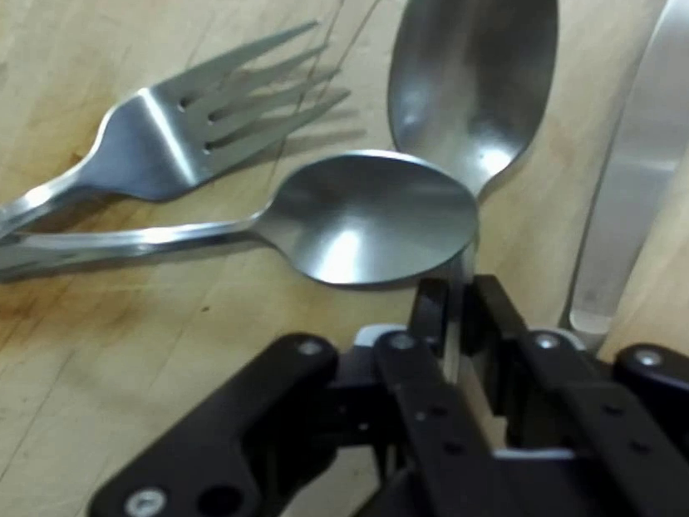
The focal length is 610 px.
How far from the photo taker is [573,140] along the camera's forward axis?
0.174 metres

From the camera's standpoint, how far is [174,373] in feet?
0.570

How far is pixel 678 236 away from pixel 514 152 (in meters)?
0.062

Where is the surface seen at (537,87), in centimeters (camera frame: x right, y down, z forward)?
(5.2, -4.6, 16.4)

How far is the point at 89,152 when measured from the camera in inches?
5.75

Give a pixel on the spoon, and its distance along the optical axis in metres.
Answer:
(473, 57), 0.160 metres

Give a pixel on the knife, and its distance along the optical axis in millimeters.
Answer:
(658,134), 177 millimeters

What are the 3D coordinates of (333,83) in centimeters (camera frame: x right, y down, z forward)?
(-0.3, -4.6, 16.1)

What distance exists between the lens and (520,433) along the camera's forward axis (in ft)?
0.427

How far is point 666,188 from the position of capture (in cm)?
18.1

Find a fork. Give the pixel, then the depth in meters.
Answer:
(159, 150), 0.150 meters

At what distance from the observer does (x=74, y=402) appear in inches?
6.75

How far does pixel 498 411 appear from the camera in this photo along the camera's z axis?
14.3 cm

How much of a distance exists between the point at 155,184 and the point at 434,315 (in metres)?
0.076

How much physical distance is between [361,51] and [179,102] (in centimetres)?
4.9

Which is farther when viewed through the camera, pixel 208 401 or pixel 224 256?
pixel 224 256

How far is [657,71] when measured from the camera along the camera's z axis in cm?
17.3

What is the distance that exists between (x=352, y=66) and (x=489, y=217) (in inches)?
2.27

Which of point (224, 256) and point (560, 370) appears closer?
point (560, 370)
